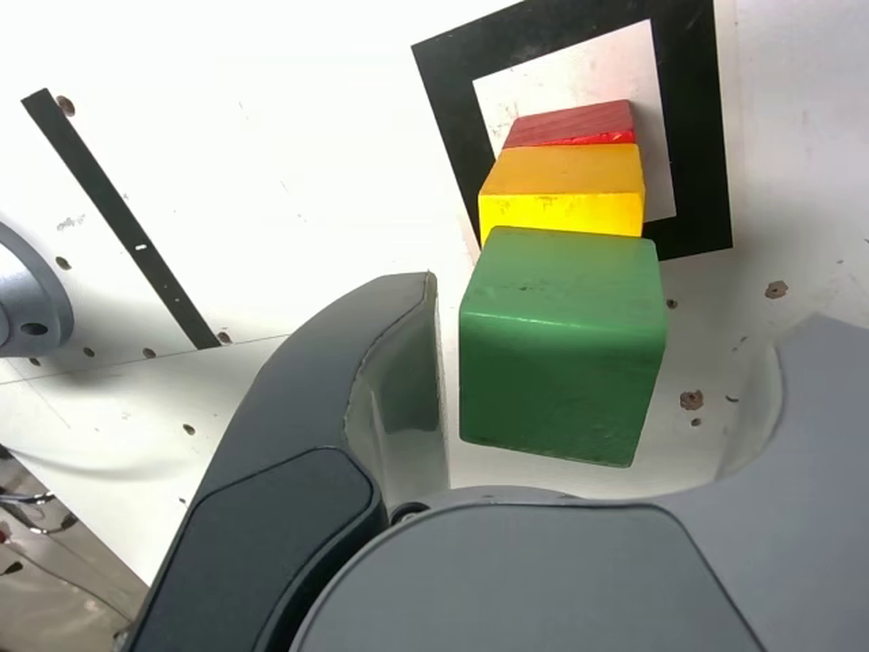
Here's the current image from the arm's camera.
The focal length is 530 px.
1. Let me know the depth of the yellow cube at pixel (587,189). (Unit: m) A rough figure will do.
0.13 meters.
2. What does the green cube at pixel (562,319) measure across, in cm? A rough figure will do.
4 centimeters.
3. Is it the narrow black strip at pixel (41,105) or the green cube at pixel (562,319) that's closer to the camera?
The green cube.
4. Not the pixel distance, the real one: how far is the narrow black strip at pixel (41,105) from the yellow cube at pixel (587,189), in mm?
262 millimeters.
